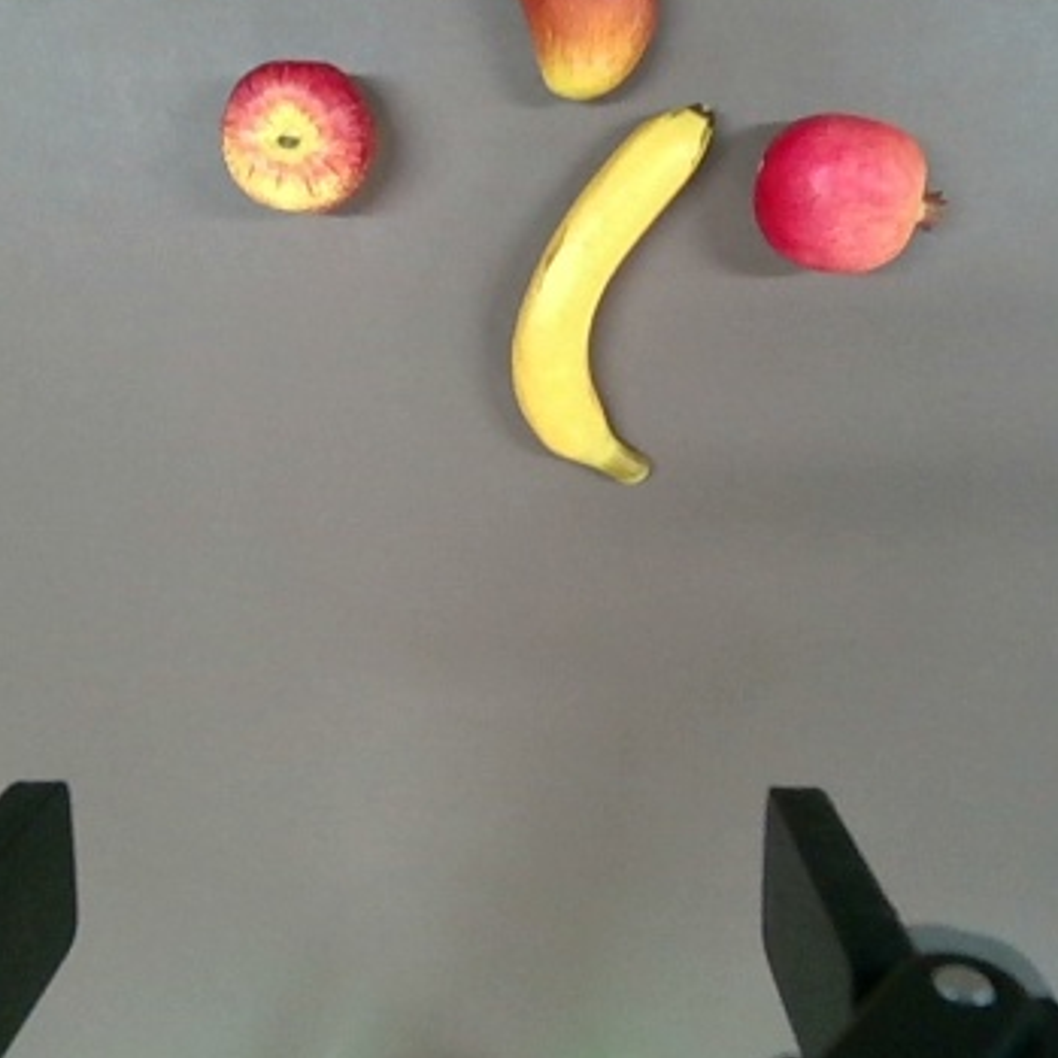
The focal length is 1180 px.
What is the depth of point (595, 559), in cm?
63.9
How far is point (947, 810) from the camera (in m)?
0.663
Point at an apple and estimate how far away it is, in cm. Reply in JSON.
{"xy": [295, 131], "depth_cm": 53.5}
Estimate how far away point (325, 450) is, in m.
0.632
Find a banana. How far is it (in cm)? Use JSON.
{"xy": [659, 156], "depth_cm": 56.0}
